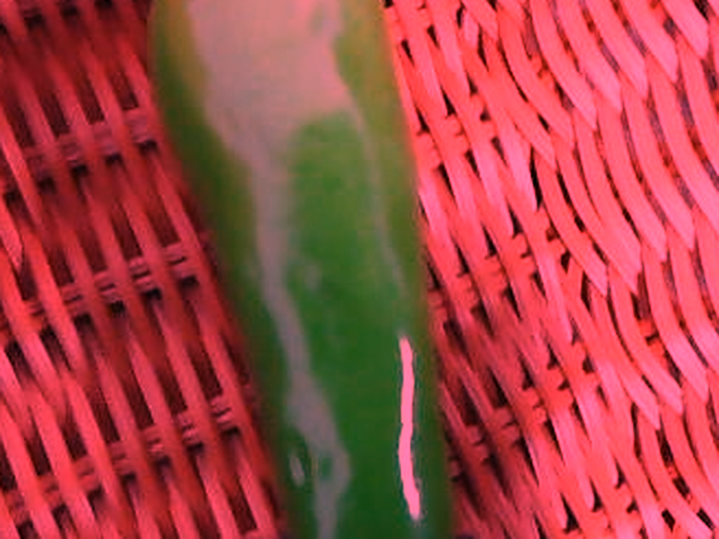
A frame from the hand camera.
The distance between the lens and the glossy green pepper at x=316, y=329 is 11 centimeters.
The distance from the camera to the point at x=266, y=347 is 11 centimeters.
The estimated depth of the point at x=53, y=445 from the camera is 15 centimeters.
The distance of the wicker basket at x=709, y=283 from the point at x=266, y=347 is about 7 centimeters.
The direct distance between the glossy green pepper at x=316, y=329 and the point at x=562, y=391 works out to 6 centimeters.
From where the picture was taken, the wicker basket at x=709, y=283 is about 15 centimeters away.
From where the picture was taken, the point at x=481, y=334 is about 16 centimeters away.
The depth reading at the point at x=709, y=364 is 15 centimeters.
